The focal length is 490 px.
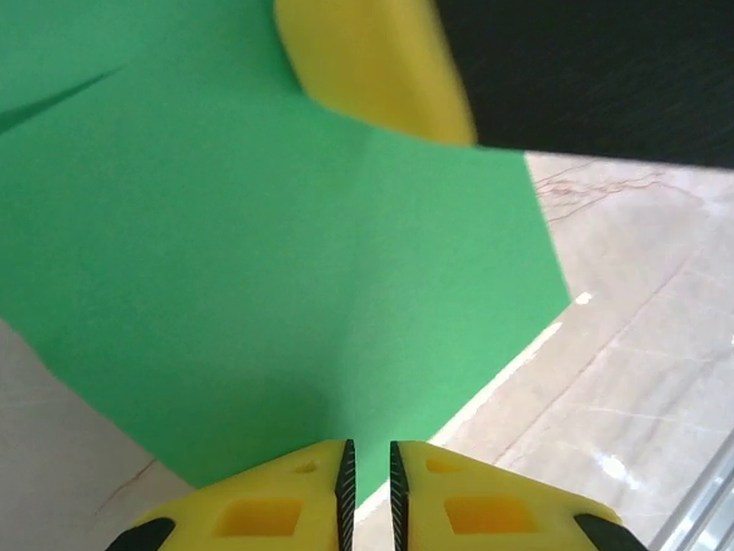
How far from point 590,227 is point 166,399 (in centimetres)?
10.9

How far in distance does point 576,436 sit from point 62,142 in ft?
0.47

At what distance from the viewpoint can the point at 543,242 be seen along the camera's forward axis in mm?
121

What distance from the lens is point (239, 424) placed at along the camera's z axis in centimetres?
8.8

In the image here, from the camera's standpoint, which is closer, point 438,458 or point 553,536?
point 553,536

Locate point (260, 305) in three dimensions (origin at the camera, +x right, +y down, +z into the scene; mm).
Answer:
(-19, 5, 86)

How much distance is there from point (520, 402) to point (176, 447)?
0.277 ft

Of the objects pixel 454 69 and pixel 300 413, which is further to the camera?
pixel 300 413

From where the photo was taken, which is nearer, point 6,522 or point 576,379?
point 6,522

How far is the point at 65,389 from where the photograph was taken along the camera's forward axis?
0.07 metres

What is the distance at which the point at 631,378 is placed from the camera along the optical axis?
153mm

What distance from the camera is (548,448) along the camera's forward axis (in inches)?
5.38

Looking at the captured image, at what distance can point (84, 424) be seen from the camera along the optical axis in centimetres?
7.5

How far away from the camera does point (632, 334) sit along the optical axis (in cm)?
14.9

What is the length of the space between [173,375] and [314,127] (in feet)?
0.16

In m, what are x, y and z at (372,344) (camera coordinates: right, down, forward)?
(0.001, 0.014, 0.100)

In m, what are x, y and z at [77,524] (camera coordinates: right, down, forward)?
(-0.046, 0.039, 0.077)

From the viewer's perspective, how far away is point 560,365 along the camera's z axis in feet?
0.44

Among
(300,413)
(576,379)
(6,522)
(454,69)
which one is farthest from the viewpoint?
(576,379)

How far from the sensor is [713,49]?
0.04m

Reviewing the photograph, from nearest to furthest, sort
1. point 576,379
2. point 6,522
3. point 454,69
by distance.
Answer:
point 454,69 < point 6,522 < point 576,379
